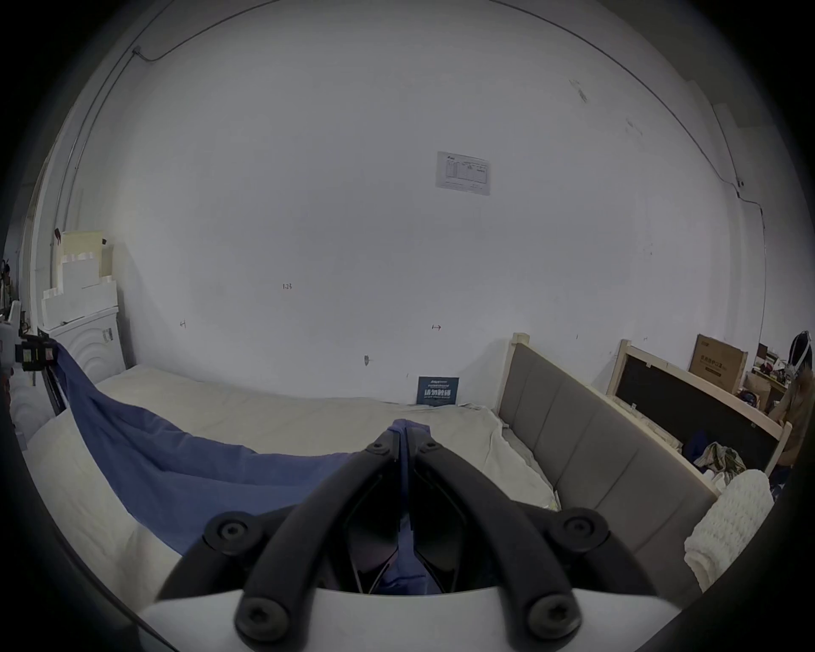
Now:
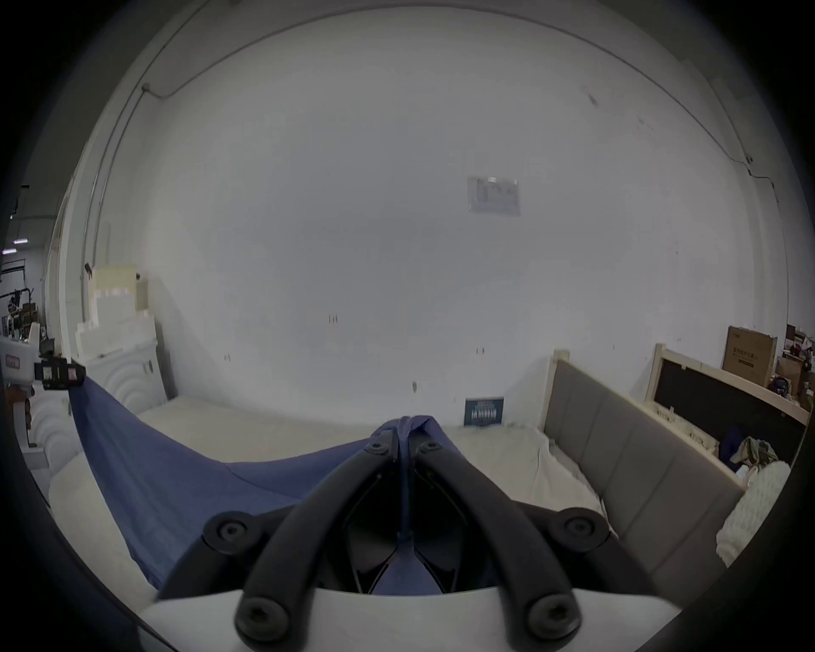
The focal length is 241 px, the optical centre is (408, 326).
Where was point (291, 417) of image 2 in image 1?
[243, 387]
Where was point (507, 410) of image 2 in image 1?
[461, 390]
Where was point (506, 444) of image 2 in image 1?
[458, 425]
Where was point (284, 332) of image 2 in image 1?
[239, 298]
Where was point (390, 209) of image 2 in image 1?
[356, 176]
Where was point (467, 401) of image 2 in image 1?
[421, 379]
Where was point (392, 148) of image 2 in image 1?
[365, 117]
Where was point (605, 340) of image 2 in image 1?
[568, 329]
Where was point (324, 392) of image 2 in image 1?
[275, 362]
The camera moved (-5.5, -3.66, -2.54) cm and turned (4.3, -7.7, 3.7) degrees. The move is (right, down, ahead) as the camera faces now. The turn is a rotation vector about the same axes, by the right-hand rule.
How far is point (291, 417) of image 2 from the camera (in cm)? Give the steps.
Match in image 1: (243, 387)
Lens distortion: too large to triangulate
Depth ≈ 103.6 cm
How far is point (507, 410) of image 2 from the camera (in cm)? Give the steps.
Match in image 1: (461, 390)
Lens distortion: too large to triangulate
Depth ≈ 100.1 cm
